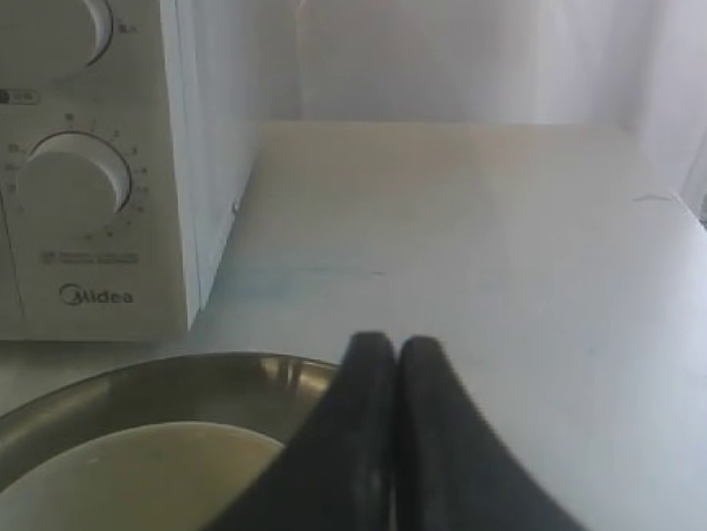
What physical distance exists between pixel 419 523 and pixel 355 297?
0.433 metres

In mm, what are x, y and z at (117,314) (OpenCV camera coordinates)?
(-123, 25, 430)

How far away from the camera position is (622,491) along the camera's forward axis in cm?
36.9

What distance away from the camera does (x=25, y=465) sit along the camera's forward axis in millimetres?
363

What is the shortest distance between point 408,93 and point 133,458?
59.2cm

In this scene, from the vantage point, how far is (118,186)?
37.6 cm

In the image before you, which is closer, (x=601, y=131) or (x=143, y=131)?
(x=143, y=131)

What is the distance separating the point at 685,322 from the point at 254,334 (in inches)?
10.24

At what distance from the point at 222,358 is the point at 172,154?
107 mm

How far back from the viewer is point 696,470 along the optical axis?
0.380 metres

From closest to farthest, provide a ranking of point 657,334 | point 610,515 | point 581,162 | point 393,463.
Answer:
point 393,463, point 610,515, point 657,334, point 581,162

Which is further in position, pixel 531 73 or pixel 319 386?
pixel 531 73

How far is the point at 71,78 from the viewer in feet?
1.161

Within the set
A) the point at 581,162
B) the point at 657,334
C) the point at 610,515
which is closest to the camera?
the point at 610,515

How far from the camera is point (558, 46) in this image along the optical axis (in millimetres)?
805

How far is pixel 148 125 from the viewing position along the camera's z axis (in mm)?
372

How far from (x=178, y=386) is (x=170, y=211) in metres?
0.086

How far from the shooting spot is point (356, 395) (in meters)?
0.097

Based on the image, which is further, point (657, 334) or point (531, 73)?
point (531, 73)

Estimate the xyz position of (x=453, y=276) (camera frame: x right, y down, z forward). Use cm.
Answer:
(6.7, 0.7, 53.2)

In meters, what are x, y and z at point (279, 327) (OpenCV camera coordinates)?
(-0.044, 0.036, 0.480)

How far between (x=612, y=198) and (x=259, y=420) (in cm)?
37.7

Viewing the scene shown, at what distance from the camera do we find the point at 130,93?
0.362 metres
